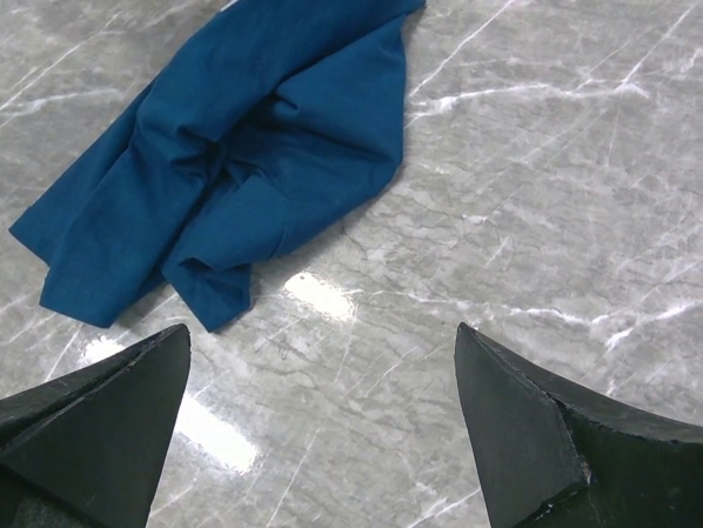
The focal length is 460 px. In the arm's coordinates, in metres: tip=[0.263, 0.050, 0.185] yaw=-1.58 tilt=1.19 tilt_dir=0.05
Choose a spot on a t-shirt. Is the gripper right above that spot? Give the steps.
T-shirt: at (233, 165)
Going straight down, the gripper lands at: (371, 386)
Error right in the image ≈ -0.105 m
Error up in the image ≈ 0.173 m
Image right, in the arm's axes = (cos(yaw), sin(yaw)) = (cos(-1.58), sin(-1.58)) = (-0.009, -1.000)
Image up, in the arm's axes = (-sin(yaw), cos(yaw)) = (1.000, -0.009)
Move = error right · image right + error up · image up = -0.105 · (-0.009, -1.000) + 0.173 · (1.000, -0.009) = (0.174, 0.103) m
Target = tip + move = (0.263, 0.050) + (0.174, 0.103) = (0.437, 0.153) m
Length of the move = √(0.174² + 0.103²) = 0.202 m
Lined up (within 0.02 m)? 0.202 ≥ 0.02, so no
